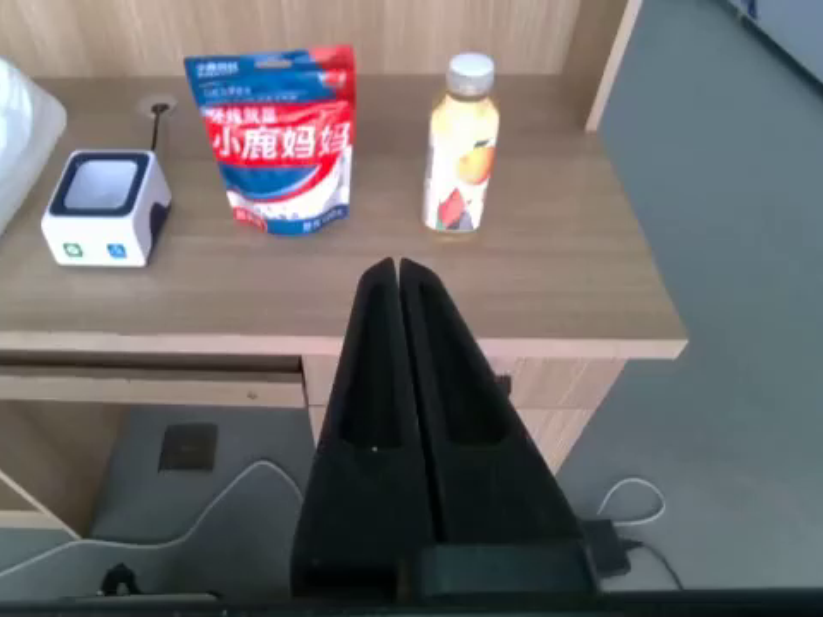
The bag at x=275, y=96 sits 0.504 m from the camera.
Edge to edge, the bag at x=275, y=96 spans 0.137 m.
